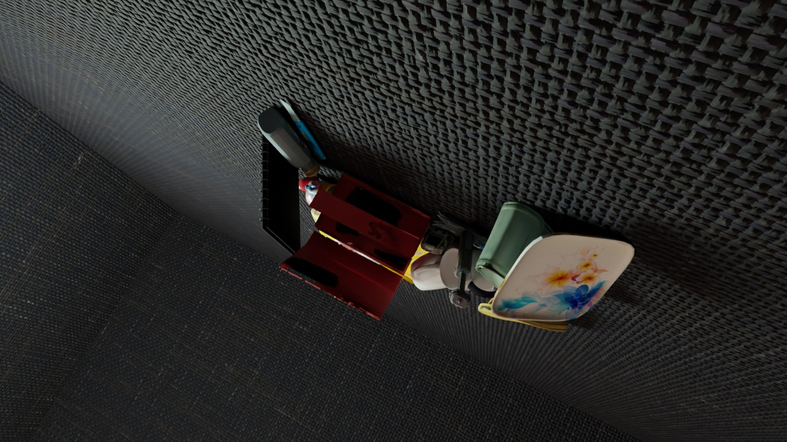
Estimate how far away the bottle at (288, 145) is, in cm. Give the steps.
Endpoints: (261, 112), (315, 174)
Physical span ~ 15.5 cm
Span in pixels = sqrt((315 - 261)**2 + (174 - 112)**2) = 82 px
Focal length ~ 560 px
Distance = focal length * physical span / span in pixels = 560 * 15.5 / 82 = 105.9 cm
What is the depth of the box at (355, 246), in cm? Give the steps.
Endpoints: (299, 182), (421, 242)
Physical span ~ 26.8 cm
Span in pixels = sqrt((421 - 299)**2 + (242 - 182)**2) = 136 px
Distance = focal length * physical span / span in pixels = 560 * 26.8 / 136 = 110.4 cm
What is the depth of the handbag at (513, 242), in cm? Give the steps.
Endpoints: (535, 211), (477, 271)
Physical span ~ 13.2 cm
Span in pixels = sqrt((535 - 477)**2 + (271 - 211)**2) = 83 px
Distance = focal length * physical span / span in pixels = 560 * 13.2 / 83 = 89.1 cm
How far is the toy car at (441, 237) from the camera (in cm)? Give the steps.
Endpoints: (426, 232), (454, 246)
Physical span ~ 6.1 cm
Span in pixels = sqrt((454 - 426)**2 + (246 - 232)**2) = 31 px
Distance = focal length * physical span / span in pixels = 560 * 6.1 / 31 = 110.2 cm
